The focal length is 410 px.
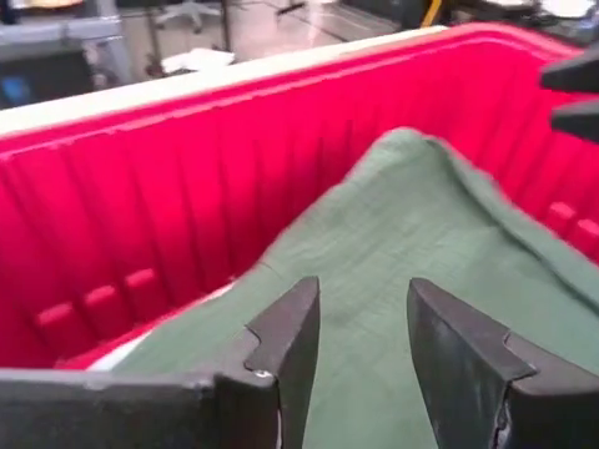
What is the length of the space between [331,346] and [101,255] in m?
0.18

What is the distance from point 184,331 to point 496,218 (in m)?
0.21

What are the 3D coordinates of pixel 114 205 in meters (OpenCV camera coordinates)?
(-0.123, -0.013, 0.273)

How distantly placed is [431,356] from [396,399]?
11.9 cm

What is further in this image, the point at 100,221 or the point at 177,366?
the point at 100,221

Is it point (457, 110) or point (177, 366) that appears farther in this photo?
point (457, 110)

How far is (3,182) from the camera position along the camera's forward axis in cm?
22.9

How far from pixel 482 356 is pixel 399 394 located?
0.467 ft

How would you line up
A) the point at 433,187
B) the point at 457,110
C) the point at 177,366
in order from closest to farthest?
the point at 177,366 < the point at 433,187 < the point at 457,110

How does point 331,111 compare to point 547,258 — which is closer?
point 547,258

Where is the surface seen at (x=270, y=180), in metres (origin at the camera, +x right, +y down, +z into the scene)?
(-0.024, -0.036, 0.335)

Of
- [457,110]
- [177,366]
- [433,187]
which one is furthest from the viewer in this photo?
[457,110]

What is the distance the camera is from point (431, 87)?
0.38 meters

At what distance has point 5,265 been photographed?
256 millimetres

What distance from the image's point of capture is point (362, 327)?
8.44 inches

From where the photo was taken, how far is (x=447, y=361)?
78 mm

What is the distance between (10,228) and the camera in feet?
0.81

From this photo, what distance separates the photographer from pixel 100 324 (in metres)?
0.33

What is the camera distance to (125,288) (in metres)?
0.32

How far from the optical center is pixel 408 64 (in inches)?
13.64

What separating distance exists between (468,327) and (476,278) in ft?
0.57

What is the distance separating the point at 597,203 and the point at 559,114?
222 mm

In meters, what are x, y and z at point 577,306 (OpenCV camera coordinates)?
(0.159, 0.047, 0.222)
